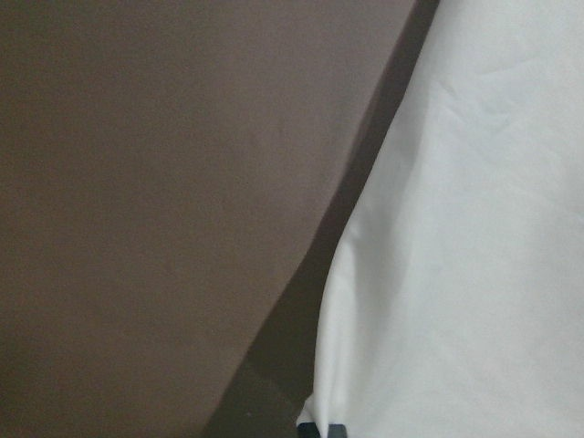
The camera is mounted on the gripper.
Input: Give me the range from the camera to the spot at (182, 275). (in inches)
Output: 7.3in
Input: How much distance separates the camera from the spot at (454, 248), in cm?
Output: 19.4cm
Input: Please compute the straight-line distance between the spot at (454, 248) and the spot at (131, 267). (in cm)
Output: 14.4cm
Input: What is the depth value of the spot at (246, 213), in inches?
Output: 7.4in
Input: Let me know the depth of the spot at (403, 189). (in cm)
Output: 18.9cm
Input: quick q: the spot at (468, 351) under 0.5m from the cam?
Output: yes
